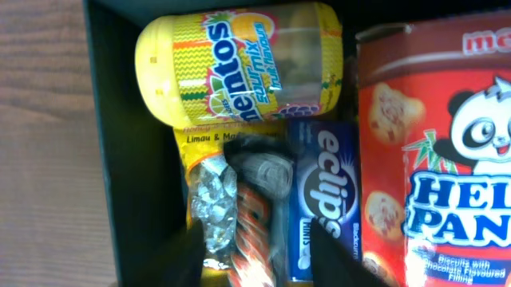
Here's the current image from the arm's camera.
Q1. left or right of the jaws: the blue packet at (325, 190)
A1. right

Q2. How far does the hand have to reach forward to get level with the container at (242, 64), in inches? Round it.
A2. 2

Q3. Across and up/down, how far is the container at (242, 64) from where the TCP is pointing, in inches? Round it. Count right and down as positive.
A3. (0, -2)

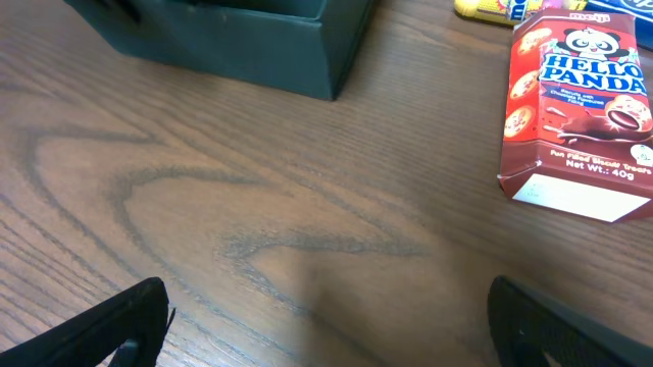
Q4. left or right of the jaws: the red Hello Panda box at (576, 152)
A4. right

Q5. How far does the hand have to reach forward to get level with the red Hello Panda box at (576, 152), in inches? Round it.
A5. 4

